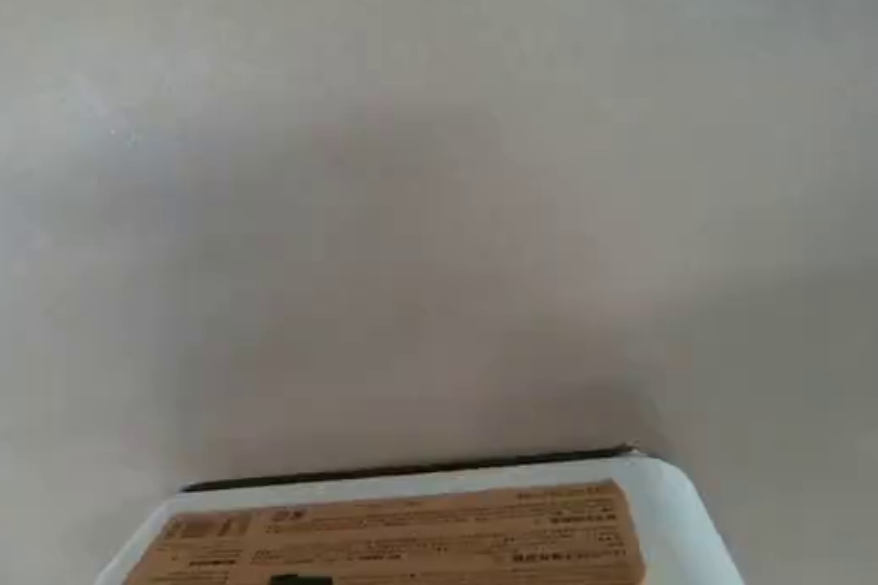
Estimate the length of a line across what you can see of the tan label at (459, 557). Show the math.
Physical size ≈ 15.2 cm
Edges: (137, 564), (640, 554)
Size in the image = √((640 − 137)² + (564 − 554)²) = 503 px
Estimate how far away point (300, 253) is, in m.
0.213
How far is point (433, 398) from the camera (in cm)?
22.6
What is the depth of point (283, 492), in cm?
24.6
